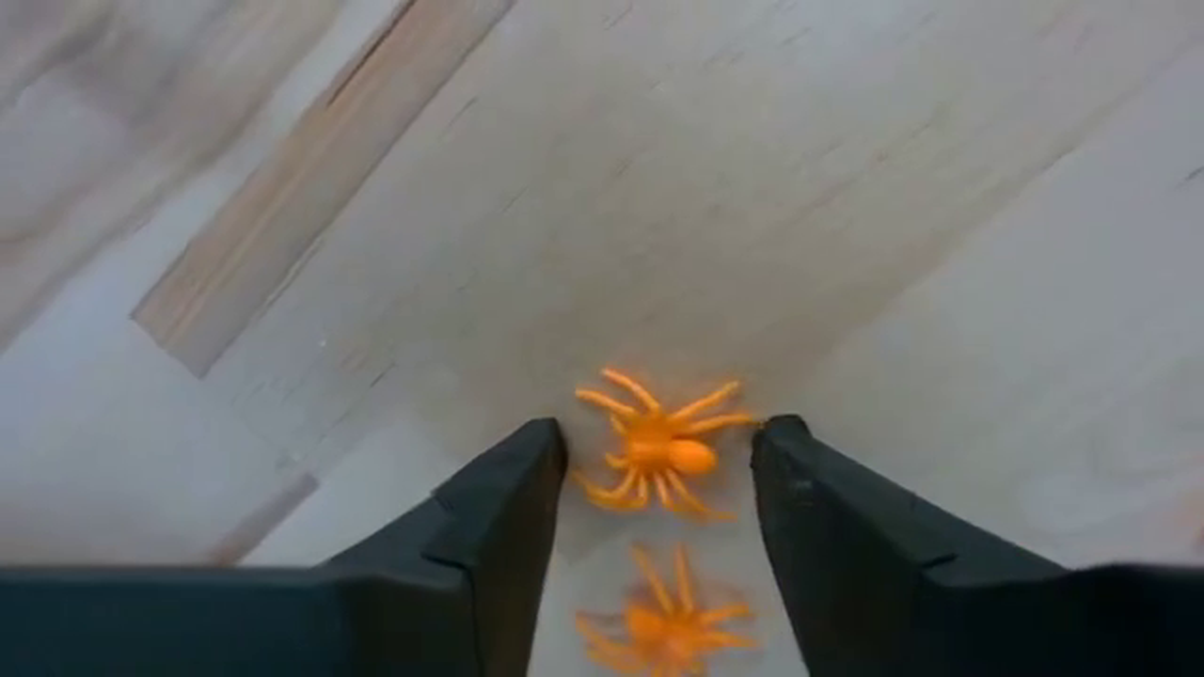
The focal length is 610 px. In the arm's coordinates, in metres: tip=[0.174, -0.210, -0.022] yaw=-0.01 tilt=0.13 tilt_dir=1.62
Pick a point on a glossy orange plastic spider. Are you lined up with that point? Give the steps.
Glossy orange plastic spider: at (655, 446)
Where the gripper would land: (662, 449)
Offset right in the image ≈ -0.002 m
Offset up in the image ≈ 0.004 m
Image right, in the arm's axes = (cos(yaw), sin(yaw)) = (cos(-0.01), sin(-0.01)) = (1.000, -0.010)
Image up, in the arm's axes = (-sin(yaw), cos(yaw)) = (0.010, 1.000)
Move = offset right × image right + offset up × image up = -0.002 × (1.000, -0.010) + 0.004 × (0.010, 1.000) = (-0.002, 0.004) m
New position = tip + move = (0.174, -0.210) + (-0.002, 0.004) = (0.172, -0.206) m
Distance to move = √((-0.002)² + 0.004²) = 0.004 m
Lined up (within 0.02 m)? 0.004 < 0.02, so yes
